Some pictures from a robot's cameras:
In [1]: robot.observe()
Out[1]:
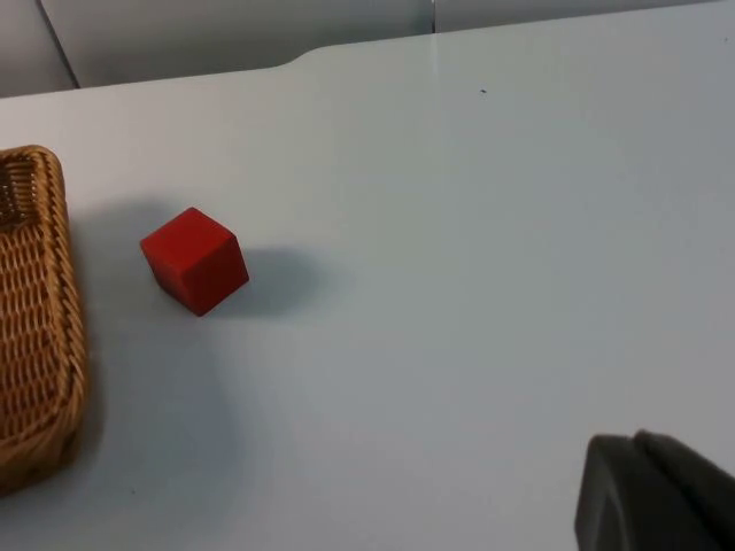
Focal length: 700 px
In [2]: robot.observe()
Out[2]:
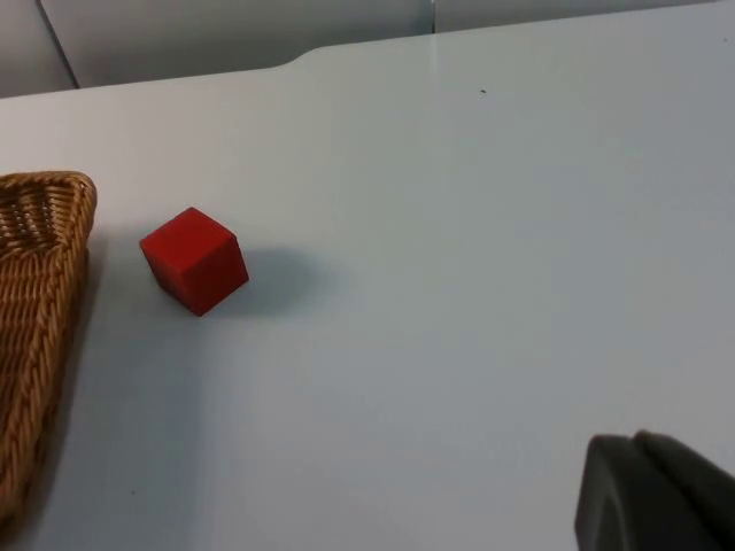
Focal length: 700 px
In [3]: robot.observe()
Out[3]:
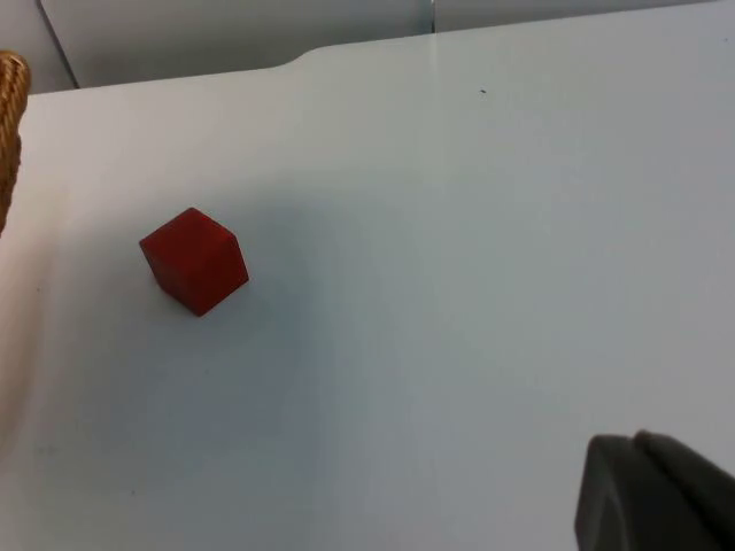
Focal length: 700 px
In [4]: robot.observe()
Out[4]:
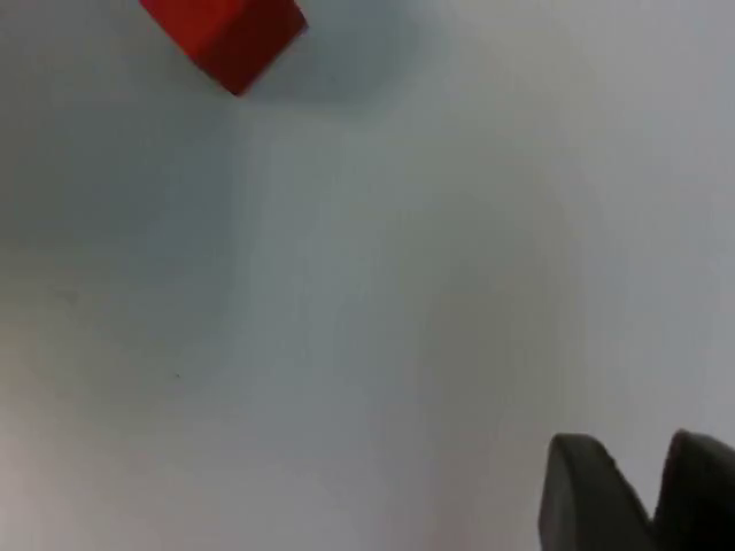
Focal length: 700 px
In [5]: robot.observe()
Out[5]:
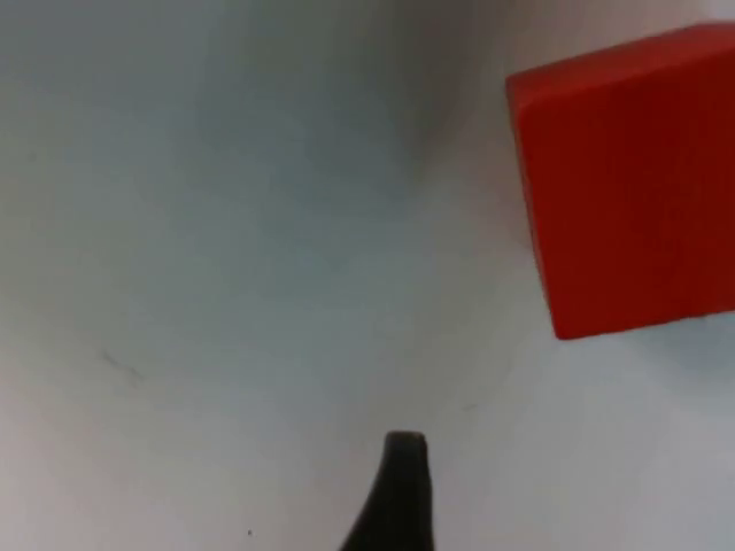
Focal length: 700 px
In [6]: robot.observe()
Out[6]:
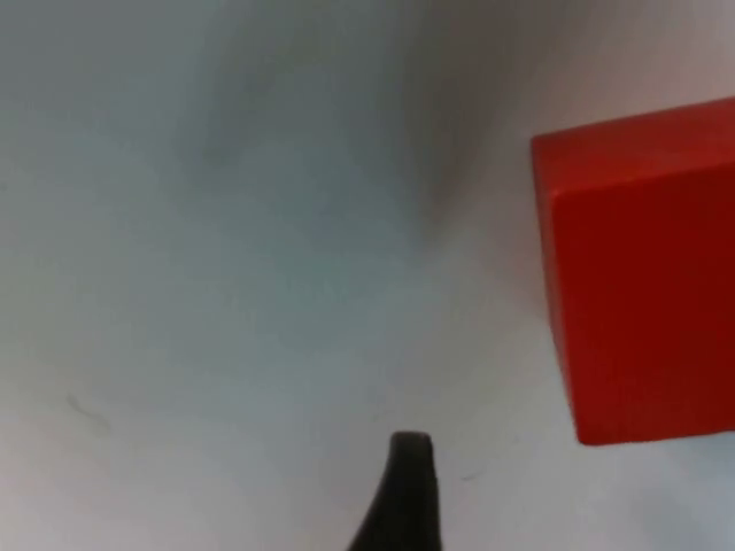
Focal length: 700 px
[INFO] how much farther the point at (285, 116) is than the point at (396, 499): 7.2 cm.
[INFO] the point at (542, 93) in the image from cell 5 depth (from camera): 13.0 cm.
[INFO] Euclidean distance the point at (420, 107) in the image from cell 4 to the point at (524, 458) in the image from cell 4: 16.9 cm.
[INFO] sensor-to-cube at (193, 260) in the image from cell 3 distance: 48.7 cm.
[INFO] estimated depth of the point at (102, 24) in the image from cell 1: 75.9 cm.
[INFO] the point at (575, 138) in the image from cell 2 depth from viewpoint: 61.8 cm.
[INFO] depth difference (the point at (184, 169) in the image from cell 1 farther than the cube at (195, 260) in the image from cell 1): 14.7 cm.
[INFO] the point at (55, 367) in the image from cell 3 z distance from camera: 49.7 cm.
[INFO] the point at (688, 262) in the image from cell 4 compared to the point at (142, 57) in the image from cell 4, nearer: The point at (688, 262) in the image from cell 4.
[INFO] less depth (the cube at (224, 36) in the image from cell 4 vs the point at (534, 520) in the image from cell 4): The point at (534, 520) in the image from cell 4.
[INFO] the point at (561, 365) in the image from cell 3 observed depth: 46.5 cm.
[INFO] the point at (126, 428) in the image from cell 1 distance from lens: 46.1 cm.
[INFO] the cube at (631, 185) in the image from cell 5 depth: 13.2 cm.
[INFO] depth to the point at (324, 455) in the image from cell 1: 43.6 cm.
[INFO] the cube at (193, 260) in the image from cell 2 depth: 48.6 cm.
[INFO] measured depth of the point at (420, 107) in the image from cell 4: 33.0 cm.
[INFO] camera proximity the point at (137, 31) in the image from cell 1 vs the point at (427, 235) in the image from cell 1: The point at (427, 235) in the image from cell 1.
